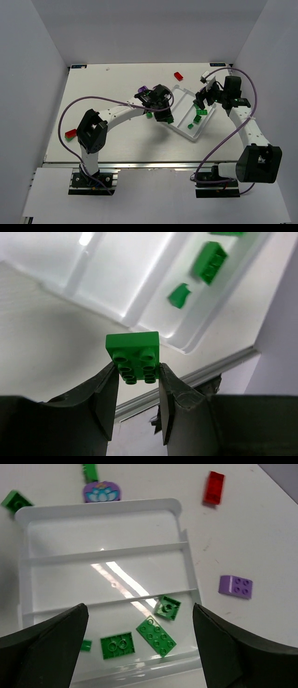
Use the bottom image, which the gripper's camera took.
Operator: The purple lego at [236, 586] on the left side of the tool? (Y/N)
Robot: N.
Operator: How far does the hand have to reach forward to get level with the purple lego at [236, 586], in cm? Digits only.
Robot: 13.7
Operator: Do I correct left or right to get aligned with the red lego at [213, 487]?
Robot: right
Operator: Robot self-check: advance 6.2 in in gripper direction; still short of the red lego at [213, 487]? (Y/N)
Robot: Y.
